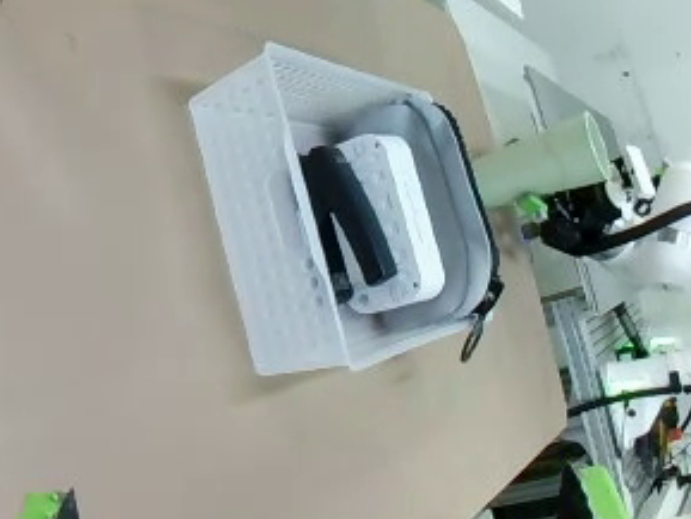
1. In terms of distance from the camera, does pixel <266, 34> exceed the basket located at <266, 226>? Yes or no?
yes
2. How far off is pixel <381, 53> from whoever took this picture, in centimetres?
91.0
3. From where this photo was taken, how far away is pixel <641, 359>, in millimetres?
2206
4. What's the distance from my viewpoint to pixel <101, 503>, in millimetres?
412
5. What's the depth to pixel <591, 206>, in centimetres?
111.9
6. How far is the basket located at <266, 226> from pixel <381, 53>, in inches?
16.7
